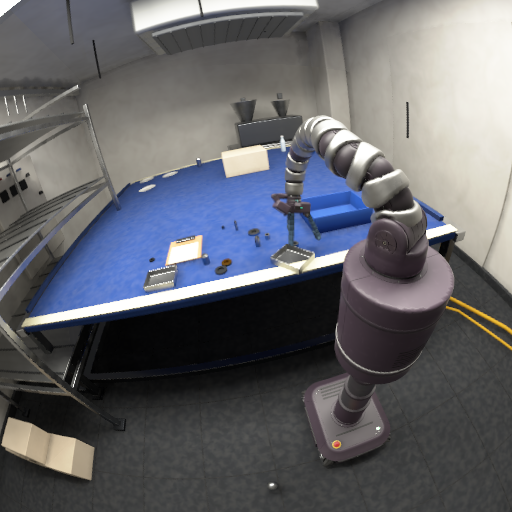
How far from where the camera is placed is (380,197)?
0.44 metres

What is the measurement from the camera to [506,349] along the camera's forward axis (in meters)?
1.15

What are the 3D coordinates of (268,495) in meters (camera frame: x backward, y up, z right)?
(-0.899, -1.337, 0.070)

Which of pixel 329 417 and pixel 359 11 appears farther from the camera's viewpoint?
pixel 359 11

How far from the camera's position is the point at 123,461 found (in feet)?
3.53

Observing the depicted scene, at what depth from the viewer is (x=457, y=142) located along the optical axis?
69.44 inches

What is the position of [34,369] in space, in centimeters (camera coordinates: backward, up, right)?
(-103.0, -75.9, -148.0)

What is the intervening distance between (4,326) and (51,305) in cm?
44.1

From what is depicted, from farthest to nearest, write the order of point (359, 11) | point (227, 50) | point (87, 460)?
point (227, 50), point (359, 11), point (87, 460)

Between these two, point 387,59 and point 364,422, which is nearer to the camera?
point 364,422

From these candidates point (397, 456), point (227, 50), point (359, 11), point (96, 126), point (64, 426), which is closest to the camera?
point (397, 456)

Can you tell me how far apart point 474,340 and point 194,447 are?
2.24 meters

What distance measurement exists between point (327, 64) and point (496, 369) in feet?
15.54

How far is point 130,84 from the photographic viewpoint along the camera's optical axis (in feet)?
11.41

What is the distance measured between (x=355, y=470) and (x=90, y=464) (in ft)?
5.77

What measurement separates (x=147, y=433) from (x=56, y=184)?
148.66 inches

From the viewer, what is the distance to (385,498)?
727mm

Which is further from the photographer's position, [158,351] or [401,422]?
[158,351]

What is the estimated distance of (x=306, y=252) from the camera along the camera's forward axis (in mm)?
1100

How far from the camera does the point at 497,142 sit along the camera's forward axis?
1260 millimetres

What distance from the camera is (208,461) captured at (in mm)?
1109

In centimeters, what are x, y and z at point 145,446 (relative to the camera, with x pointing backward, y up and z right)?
(-118.8, -129.2, -75.0)

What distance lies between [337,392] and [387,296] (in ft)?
3.47
